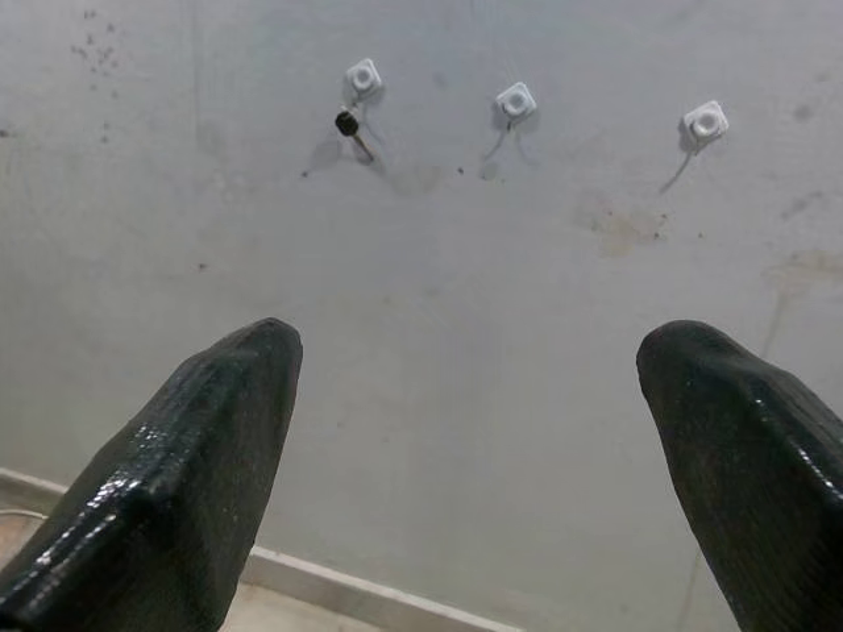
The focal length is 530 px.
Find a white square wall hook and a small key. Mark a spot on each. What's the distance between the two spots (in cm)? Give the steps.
White square wall hook: pixel (364, 79), depth: about 73.3 cm
Small key: pixel (347, 124), depth: about 75.0 cm
Offset in the image plane: about 6.2 cm
Depth offset = 75.0 - 73.3 = 1.7 cm
Straight-line distance = sqrt(offset in the image plane^2 + depth offset^2) = sqrt(6.2^2 + 1.7^2) = 6.4 cm
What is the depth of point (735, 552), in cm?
7.3
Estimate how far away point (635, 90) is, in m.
0.664
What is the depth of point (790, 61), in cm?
61.9
